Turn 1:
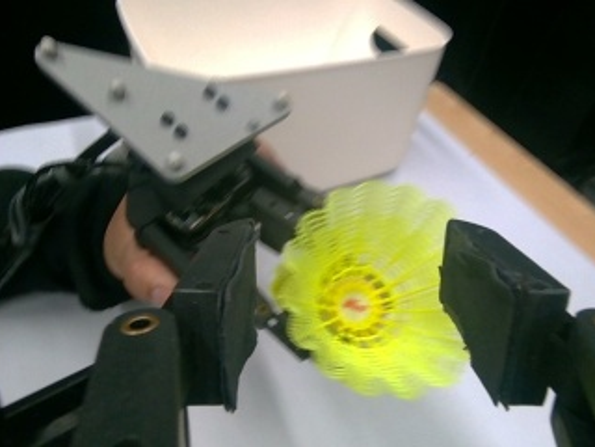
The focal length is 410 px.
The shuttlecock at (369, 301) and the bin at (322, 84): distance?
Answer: 0.185 m
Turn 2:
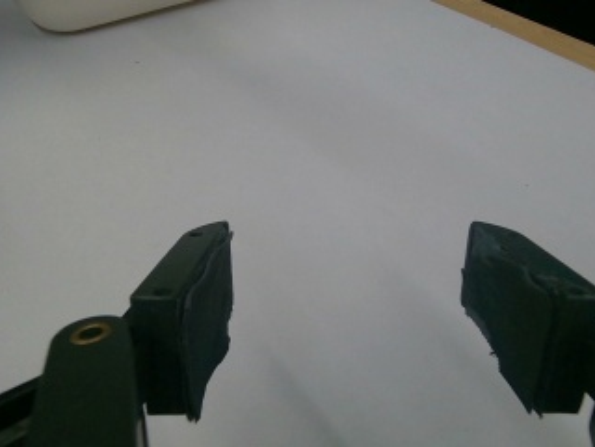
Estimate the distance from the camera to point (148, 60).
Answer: 0.320 m
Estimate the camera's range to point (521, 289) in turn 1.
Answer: 0.068 m
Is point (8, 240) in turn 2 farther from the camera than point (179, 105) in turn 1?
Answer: yes
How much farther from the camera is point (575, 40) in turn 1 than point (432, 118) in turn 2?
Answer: 0.920 m
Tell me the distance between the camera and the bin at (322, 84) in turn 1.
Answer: 0.304 m
